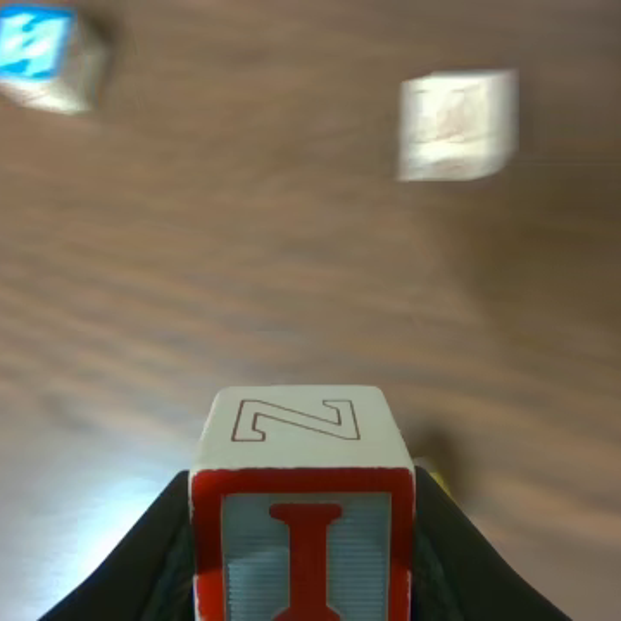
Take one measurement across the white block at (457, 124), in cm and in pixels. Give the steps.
Physical size: about 4.2 cm
Edges: (457, 73), (457, 180)
Size in the image = 180 - 73 = 107 px
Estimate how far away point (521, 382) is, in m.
0.21
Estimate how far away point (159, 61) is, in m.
0.25
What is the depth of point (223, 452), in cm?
7.6
